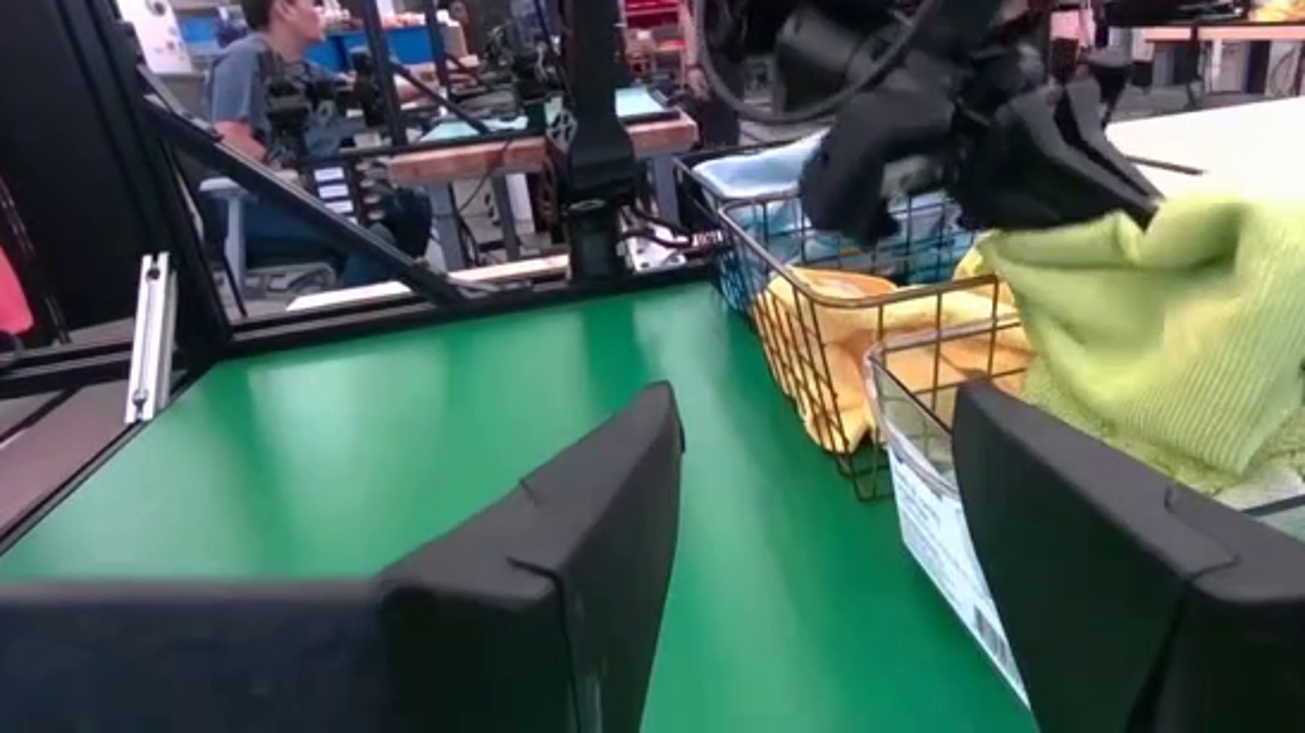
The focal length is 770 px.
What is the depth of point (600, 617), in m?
0.068
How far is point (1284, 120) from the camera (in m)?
1.072
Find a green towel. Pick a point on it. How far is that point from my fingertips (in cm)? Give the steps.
Where the fingertips would meet: at (819, 436), depth ≈ 10.9 cm
Green towel: at (1186, 313), depth ≈ 25.4 cm
Forward = object depth − fingertip depth = 25.4 − 10.9 = 14.5 cm
Right of the fingertips ≈ 13.6 cm
Down from the fingertips ≈ -1.5 cm
Total distance = √(forward² + right² + down²) = √(14.5² + 13.6² + (-1.5)²) = 19.9 cm
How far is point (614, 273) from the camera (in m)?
0.774
